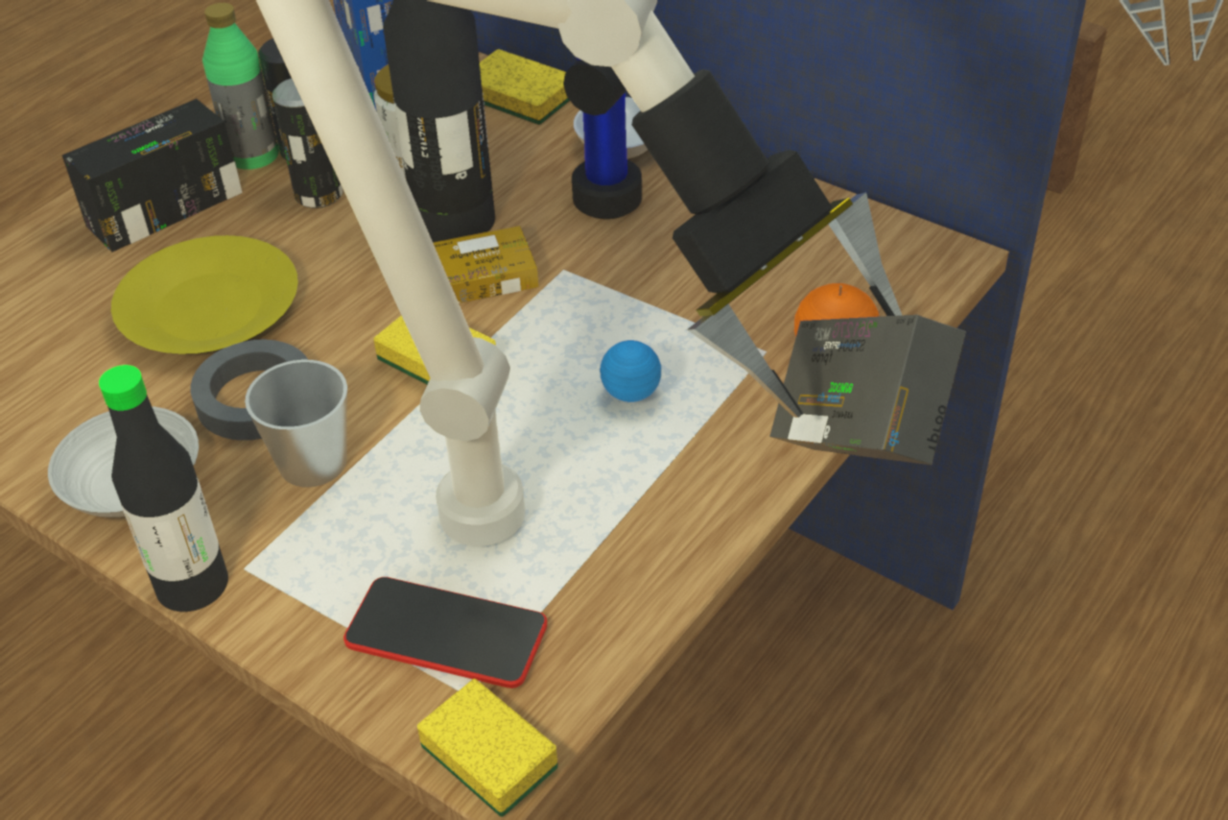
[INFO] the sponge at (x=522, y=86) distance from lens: 1.72 m
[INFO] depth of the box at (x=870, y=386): 1.02 m
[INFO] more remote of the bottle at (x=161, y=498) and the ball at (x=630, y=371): the ball
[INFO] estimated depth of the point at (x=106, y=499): 1.30 m
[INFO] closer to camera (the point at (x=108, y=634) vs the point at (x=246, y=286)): the point at (x=246, y=286)
